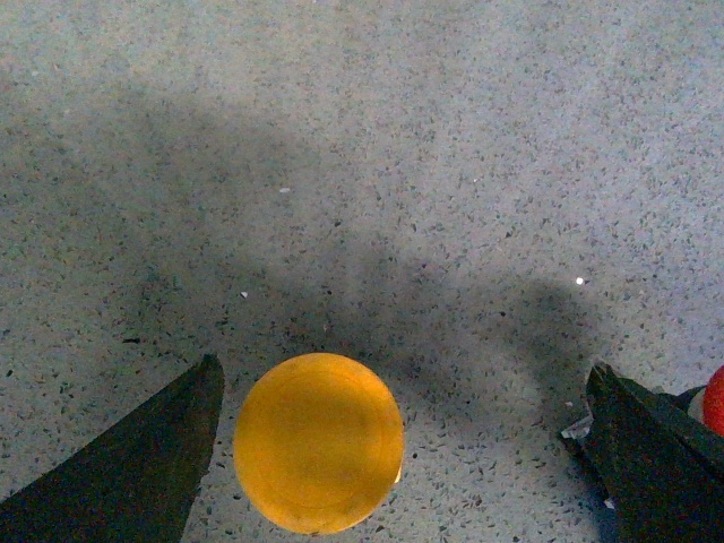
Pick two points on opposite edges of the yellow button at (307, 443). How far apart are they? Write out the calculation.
Real size ≈ 3.7 cm
Opposite edges: (233, 443), (404, 443)
Size in the image = 404 − 233 = 171 px
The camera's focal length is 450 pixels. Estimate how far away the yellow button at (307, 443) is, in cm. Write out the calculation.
Distance from the camera = focal length × real size / size in the image = 450 × 3.7 / 171 = 9.7 cm
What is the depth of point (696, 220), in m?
0.21
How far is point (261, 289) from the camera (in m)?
0.19
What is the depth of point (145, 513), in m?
0.07
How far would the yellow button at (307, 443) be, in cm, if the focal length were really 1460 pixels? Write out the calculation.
Distance from the camera = focal length × real size / size in the image = 1460 × 3.7 / 171 = 31.6 cm
